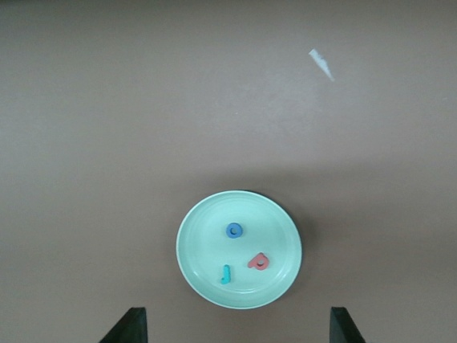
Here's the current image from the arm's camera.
Q: Could you work out how far sideways the hand has to go to line up with the green plate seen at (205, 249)?
A: My estimate is 7.7 cm left.
Q: Give the along-axis distance from the fingertip plane to the green plate.
A: Something like 33.8 cm.
